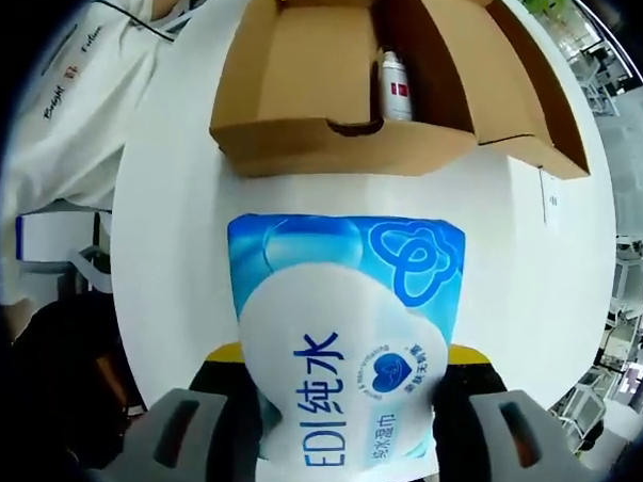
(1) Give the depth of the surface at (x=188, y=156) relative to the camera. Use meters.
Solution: 0.188 meters.
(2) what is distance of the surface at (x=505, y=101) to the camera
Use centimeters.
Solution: 10.3 centimeters.
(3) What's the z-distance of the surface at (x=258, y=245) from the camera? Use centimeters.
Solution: 7.4 centimeters.
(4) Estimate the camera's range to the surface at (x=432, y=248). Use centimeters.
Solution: 6.7 centimeters.
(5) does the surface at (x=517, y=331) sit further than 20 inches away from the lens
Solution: No.
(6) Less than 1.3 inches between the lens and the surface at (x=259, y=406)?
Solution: No.
